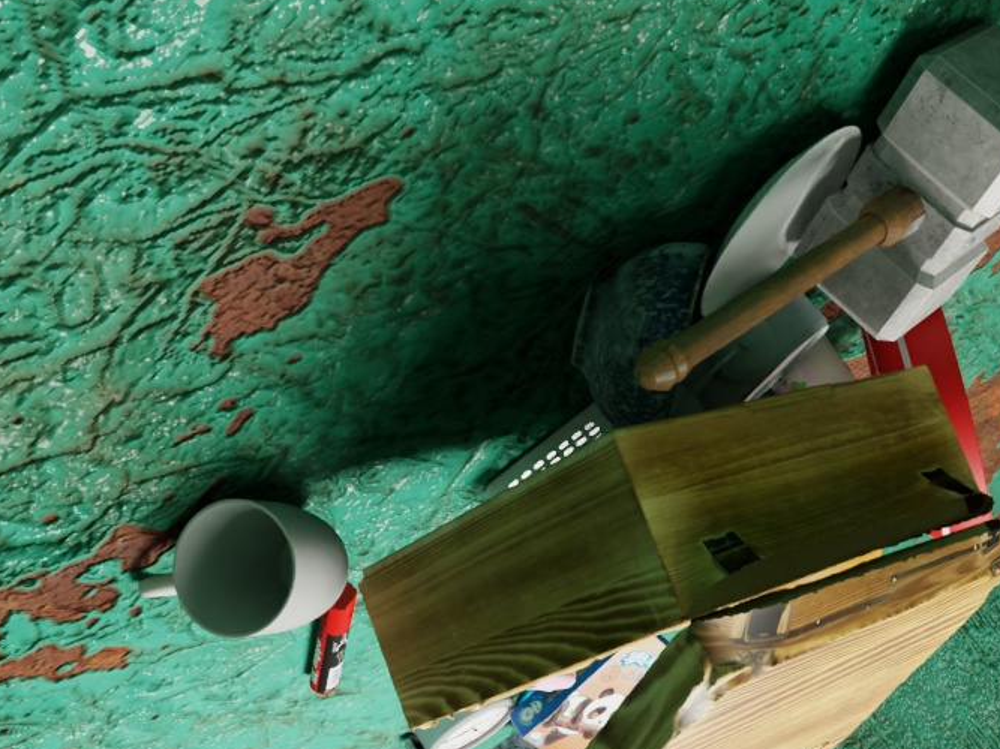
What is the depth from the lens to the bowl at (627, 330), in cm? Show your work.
Edges: (665, 243), (615, 426)
Real size across the view ≈ 10.4 cm
Size in the image = √((665 - 615)² + (426 - 243)²) = 190 px
Focal length ≈ 1380 px
Depth = focal length × real size / size in the image = 1380 × 10.4 / 190 = 75.5 cm
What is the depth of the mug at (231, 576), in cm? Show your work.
Edges: (141, 583), (347, 583)
Real size across the view ≈ 11.2 cm
Size in the image = 347 - 141 = 206 px
Depth = focal length × real size / size in the image = 1380 × 11.2 / 206 = 75.0 cm
